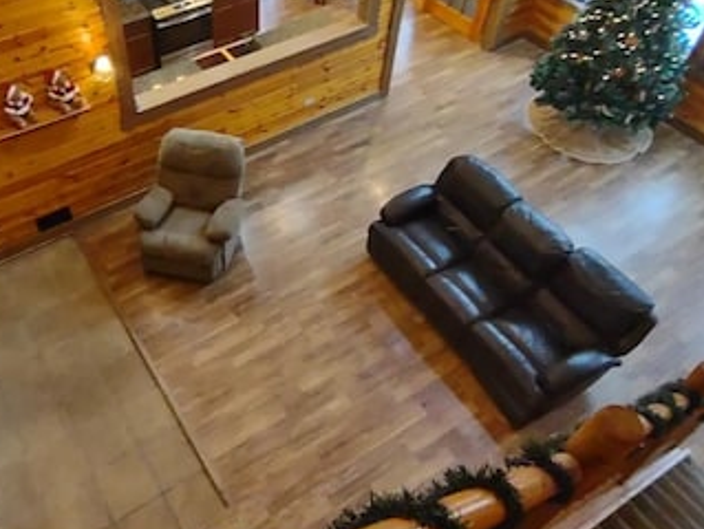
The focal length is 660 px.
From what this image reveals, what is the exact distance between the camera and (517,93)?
23.6 feet

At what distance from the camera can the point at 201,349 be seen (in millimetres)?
4842

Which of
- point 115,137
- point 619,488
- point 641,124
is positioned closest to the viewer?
point 619,488

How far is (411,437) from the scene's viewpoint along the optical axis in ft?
15.3

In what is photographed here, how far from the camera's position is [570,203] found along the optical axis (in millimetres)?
6240

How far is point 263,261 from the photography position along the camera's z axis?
5.41 meters

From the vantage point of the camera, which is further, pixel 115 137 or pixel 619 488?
pixel 115 137

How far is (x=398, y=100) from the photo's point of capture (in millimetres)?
6952

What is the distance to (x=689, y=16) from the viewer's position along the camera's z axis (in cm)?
602

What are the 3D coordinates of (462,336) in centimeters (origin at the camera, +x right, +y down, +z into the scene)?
(74, 48, 489)

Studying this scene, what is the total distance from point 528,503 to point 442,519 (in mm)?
436

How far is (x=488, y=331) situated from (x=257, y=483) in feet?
6.09

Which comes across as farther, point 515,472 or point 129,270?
point 129,270

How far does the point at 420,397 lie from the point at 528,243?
1327 mm

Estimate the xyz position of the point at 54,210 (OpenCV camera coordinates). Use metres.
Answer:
(-2.45, -0.44, 5.09)

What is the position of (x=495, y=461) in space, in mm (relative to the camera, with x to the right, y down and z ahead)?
(873, 1238, 4566)

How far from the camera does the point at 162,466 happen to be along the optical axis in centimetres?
424

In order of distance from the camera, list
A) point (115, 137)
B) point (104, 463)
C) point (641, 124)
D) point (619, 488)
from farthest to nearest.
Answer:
point (641, 124) > point (115, 137) > point (104, 463) > point (619, 488)

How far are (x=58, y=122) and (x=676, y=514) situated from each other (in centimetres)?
440

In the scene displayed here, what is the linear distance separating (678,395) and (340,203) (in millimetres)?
3354

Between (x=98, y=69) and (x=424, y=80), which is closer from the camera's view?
(x=98, y=69)

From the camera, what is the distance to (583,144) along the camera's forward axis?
668 centimetres

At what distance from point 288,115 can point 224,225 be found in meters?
1.71
